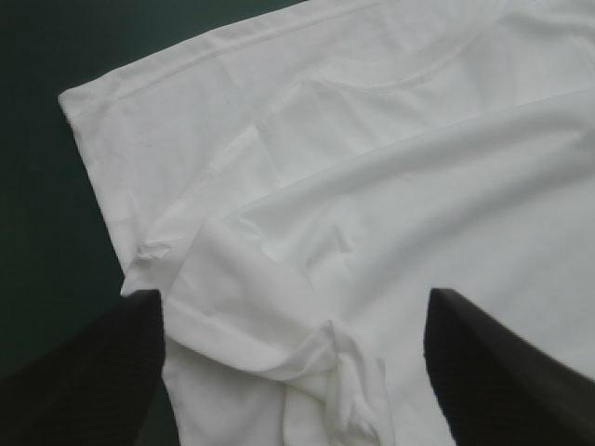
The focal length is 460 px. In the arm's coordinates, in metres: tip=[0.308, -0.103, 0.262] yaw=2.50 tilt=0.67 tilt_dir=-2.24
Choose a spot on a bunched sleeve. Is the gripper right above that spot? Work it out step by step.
Bunched sleeve: at (316, 357)
Spot straight below the gripper: (292, 336)
Offset right in the picture ≈ 0.015 m
Offset up in the picture ≈ -0.013 m
Picture right, in the arm's axes = (cos(yaw), sin(yaw)) = (cos(2.50), sin(2.50)) = (-0.801, 0.598)
Picture up, in the arm's axes = (-sin(yaw), cos(yaw)) = (-0.598, -0.801)
Move = offset right × picture right + offset up × picture up = 0.015 × (-0.801, 0.598) + (-0.013) × (-0.598, -0.801) = (-0.004, 0.019) m
Target = tip + move = (0.308, -0.103) + (-0.004, 0.019) = (0.304, -0.084) m
Distance to move = √((-0.004)² + 0.019²) = 0.019 m
Lined up (within 0.02 m)? 0.019 < 0.02, so yes
